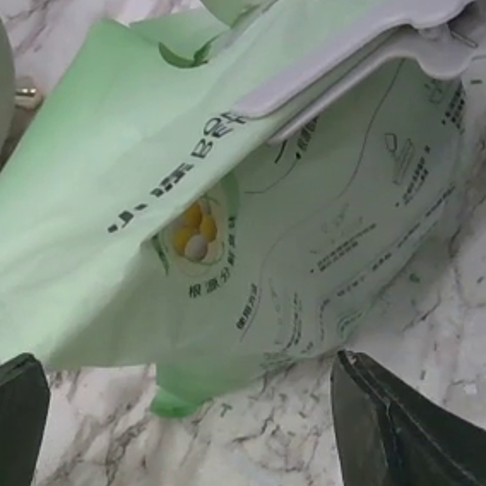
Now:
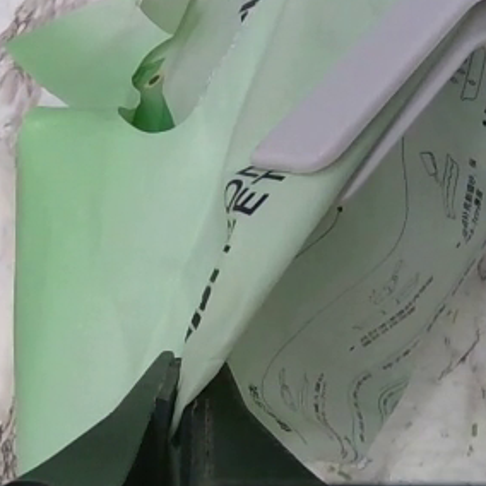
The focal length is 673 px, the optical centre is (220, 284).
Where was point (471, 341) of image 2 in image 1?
[432, 304]
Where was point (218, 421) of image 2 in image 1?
on the gripper
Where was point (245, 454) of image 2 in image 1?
on the gripper
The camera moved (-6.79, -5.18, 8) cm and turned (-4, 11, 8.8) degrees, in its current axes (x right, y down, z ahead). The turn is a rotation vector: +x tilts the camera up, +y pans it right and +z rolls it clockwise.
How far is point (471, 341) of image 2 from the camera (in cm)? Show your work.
Same point in image 1: (432, 304)
Lens distortion: small
Without the rotation = (432, 304) rotated by (4, -11, -8.8) degrees = (294, 235)
Disparity in x = 294 - 471 = -177 px
Pixels from centre = 294 - 220 = 74 px
Depth = (focal length * move right - pixels from centre * move ahead) / disparity = (673 * (-6.79) - 74 * 8) / (-177) = (-4569.67 - 592) / (-177) = -5161.67 / (-177) = 29.2 cm
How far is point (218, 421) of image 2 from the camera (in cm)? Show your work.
Same point in image 1: it moves with the camera, so can't triangulate
Depth by eye ≈ 10.0 cm
